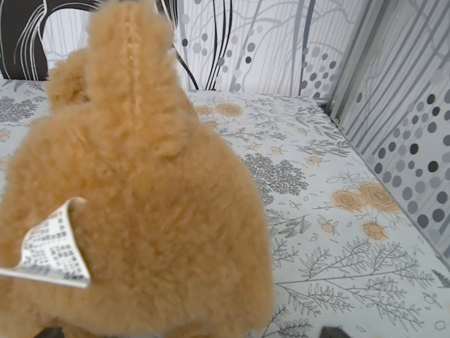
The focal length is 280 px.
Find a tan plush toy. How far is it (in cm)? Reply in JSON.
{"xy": [140, 214], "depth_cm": 9.2}
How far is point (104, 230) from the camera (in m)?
0.088
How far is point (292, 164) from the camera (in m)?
0.334
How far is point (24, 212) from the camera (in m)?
0.095
